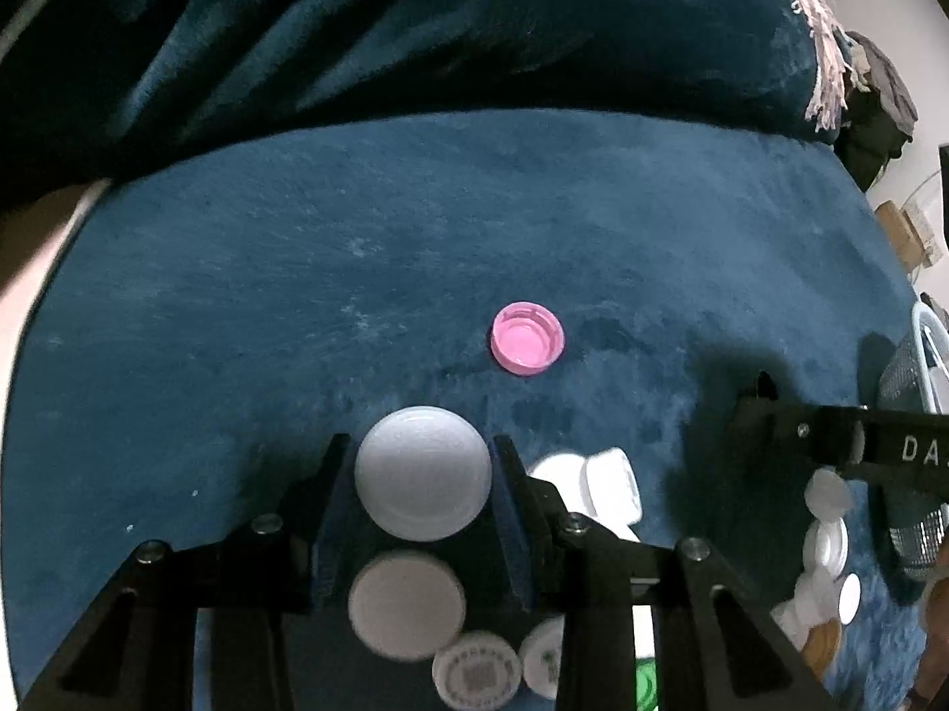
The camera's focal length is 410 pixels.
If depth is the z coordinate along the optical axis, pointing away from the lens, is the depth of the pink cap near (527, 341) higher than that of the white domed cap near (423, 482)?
yes
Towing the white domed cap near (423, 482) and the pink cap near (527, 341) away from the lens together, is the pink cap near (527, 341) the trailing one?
no
